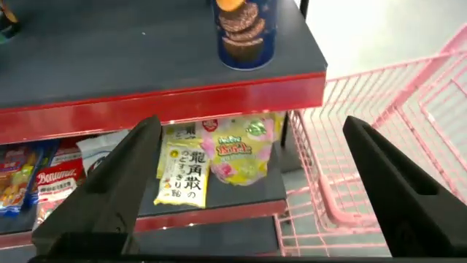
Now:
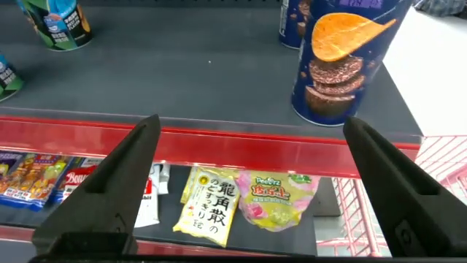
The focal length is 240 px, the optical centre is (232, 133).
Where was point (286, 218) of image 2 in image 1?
[253, 170]
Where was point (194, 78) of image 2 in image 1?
[130, 50]
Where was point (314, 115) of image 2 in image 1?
[237, 63]
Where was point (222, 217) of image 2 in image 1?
[197, 182]
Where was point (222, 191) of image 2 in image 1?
[193, 159]
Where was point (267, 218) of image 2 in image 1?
[237, 174]
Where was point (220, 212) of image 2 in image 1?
[194, 179]
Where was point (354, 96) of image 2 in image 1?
[262, 38]
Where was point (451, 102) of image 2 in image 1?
[396, 44]
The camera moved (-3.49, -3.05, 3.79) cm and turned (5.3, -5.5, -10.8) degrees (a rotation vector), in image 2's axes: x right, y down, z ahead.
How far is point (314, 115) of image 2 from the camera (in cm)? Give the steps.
In image 1: (237, 63)
Lens distortion: small
Corrected for the turn = (237, 63) rotated by (-5.3, 5.5, 10.8) degrees = (271, 90)
Parallax in x = 271 - 314 = -43 px
Pixels from centre = 271 - 232 = 39 px
Depth = (focal length * move right - pixels from centre * move ahead) / parallax = (240 * (-3.49) - 39 * 3.79) / (-43) = (-837.6 - 147.81) / (-43) = -985.41 / (-43) = 22.9 cm
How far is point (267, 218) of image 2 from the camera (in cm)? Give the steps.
In image 1: (237, 174)
Lens distortion: small
Corrected for the turn = (237, 174) rotated by (-5.3, 5.5, 10.8) degrees = (250, 200)
Parallax in y = 200 - 218 = -18 px
Pixels from centre = 200 - 133 = 67 px
Depth = (focal length * move down - pixels from centre * move ahead) / parallax = (240 * (-3.05) - 67 * 3.79) / (-18) = (-732 - 253.93) / (-18) = -985.93 / (-18) = 54.8 cm
